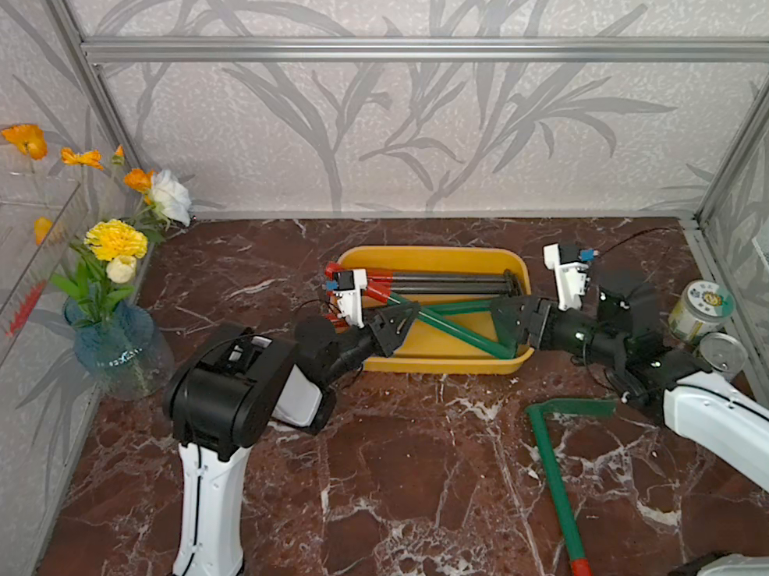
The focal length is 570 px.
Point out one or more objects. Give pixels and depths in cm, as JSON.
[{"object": "blue glass flower vase", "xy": [121, 351], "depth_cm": 88.4}, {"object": "artificial flower bouquet", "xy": [118, 238], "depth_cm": 77.2}, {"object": "aluminium frame profile", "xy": [99, 51], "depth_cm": 95.0}]
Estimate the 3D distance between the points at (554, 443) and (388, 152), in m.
0.631
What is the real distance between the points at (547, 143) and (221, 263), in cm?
69.6
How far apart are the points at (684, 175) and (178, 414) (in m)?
1.086
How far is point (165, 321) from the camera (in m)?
1.065
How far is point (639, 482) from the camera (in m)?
0.876
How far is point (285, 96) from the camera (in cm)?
105.9
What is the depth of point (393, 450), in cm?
91.0
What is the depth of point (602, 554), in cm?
80.8
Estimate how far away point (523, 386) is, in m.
0.978
